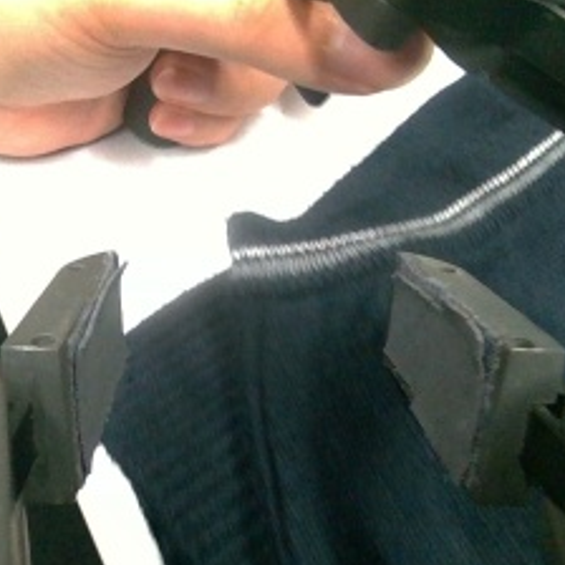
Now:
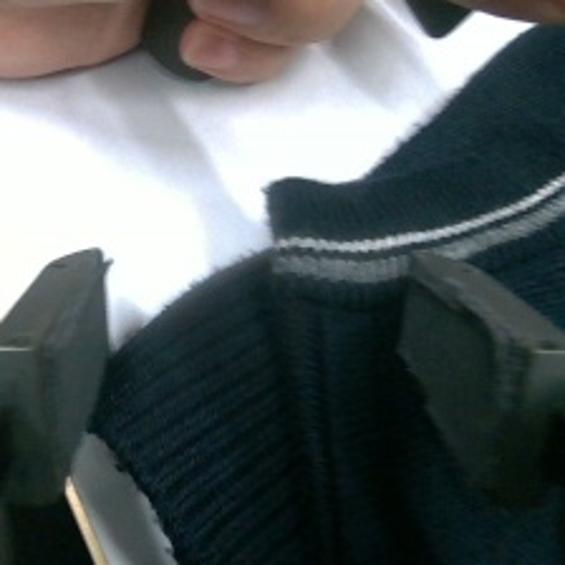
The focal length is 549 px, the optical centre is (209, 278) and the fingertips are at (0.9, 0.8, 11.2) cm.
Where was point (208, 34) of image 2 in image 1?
[169, 111]
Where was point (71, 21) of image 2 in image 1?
[66, 112]
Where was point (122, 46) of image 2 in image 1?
[109, 127]
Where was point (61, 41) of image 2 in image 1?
[61, 127]
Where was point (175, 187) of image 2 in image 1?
[156, 226]
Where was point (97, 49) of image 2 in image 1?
[89, 130]
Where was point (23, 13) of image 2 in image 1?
[30, 110]
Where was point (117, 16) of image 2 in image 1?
[102, 105]
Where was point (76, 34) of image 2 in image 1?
[72, 120]
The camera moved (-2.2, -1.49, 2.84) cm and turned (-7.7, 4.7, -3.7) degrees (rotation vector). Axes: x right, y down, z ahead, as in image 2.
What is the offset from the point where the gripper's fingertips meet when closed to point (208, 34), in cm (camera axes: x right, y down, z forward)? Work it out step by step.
Match in image 1: (169, 111)
Lens distortion: small
Without the rotation = (169, 111) rotated by (7.7, -4.7, 3.7) degrees = (134, 21)
Shift in x = 134 - 208 = -74 px
Pixels from centre = 134 - 209 = -75 px
Depth = (focal length * move right - pixels from centre * move ahead) / shift = (549 * (-2.2) - (-75) * 2.84) / (-74) = (-1207.8 - (-213)) / (-74) = -994.8 / (-74) = 13.4 cm
Right of the camera = (x - centre x) * depth / focal length = (208 - 209) * 13.4 / 549 = 0.0 cm
Down from the camera = (y - centre y) * depth / focal length = (34 - 278) * 13.4 / 549 = -6.0 cm
From the fingertips = (right, down, depth) - fingertips = (0.0, -6.0, 13.4) - (0.9, 0.8, 11.2) = (-0.9, -6.8, 2.2) cm
Would closing now pinch that exact spot? no
